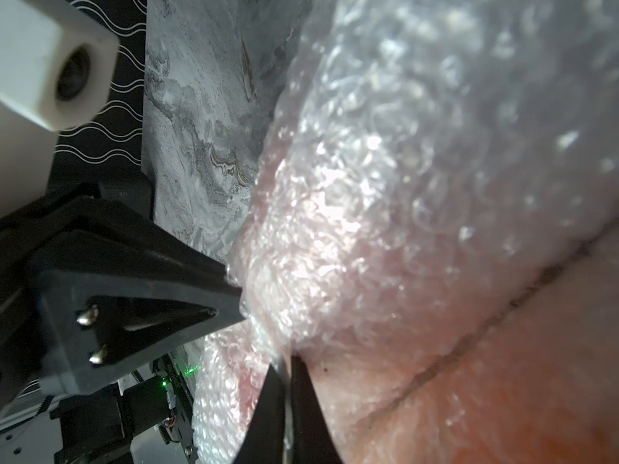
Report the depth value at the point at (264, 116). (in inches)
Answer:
Around 7.9 in.
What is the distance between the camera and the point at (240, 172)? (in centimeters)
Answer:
Around 23.1 cm.
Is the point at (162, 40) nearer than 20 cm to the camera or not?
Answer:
No.
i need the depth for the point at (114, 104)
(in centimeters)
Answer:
Around 41.6 cm.
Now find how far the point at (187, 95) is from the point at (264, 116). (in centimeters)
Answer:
Around 14.3 cm.
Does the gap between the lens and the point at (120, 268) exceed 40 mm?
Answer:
Yes.
